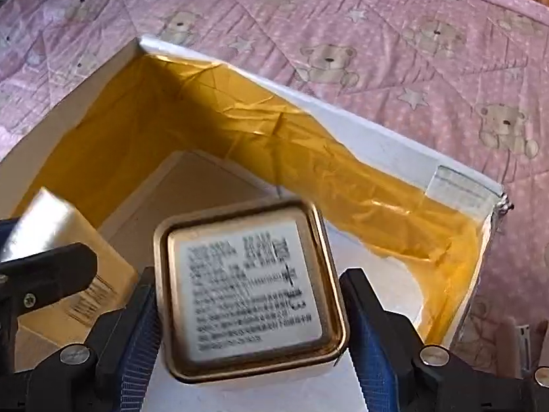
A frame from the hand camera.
Would cropping away the left half of this picture keep the part of the box seen at (385, 137) in view?

yes

To tow the box seen at (385, 137) further from the centre of the photo, which side of it should the rope be tied to, right or left?

right

